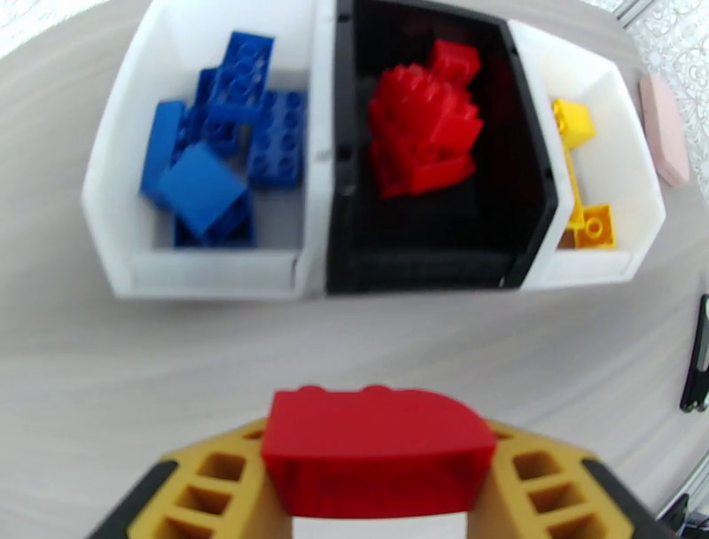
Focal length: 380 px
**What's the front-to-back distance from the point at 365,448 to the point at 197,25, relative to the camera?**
11.8 cm.

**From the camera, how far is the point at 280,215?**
22.1 cm.

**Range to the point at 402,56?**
23.5 cm.

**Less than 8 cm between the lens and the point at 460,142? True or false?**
False.

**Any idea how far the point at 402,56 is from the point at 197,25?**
14.7 cm.

